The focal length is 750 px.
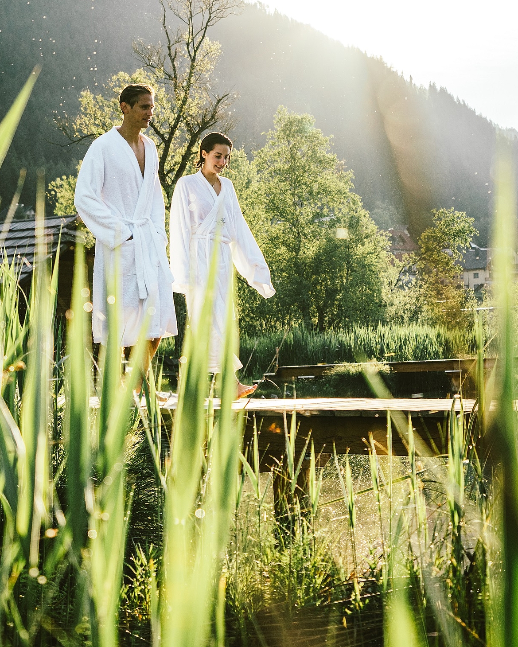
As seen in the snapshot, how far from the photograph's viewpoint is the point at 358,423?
3.37m

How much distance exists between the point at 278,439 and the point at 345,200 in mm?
23643

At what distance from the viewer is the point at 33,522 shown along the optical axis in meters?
0.77

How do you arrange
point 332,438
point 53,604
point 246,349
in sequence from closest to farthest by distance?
point 53,604 → point 332,438 → point 246,349

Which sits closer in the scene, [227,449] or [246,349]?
[227,449]

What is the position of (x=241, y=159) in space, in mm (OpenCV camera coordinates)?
(-737, -6825, 30575)

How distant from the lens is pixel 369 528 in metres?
4.07

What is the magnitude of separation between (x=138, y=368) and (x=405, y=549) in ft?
4.26

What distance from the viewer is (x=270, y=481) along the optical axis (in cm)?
331

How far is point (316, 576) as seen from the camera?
2.40m

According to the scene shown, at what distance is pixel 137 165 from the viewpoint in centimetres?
453

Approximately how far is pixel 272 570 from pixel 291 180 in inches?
998

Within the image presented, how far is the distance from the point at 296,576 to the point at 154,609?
1638mm

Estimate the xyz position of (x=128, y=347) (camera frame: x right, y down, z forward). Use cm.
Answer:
(-87, 15, 500)

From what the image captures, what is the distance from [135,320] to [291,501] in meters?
1.66

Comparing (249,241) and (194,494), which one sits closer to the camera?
(194,494)

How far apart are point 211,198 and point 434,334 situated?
1096 centimetres

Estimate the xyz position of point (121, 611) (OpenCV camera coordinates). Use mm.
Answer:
(-391, 815, 2212)

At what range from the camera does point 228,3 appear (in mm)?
22249

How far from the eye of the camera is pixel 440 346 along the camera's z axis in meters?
10.3

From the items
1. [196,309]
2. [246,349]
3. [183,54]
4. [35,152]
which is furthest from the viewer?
[35,152]

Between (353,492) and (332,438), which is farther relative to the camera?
(332,438)

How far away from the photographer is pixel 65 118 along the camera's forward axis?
27.0 metres
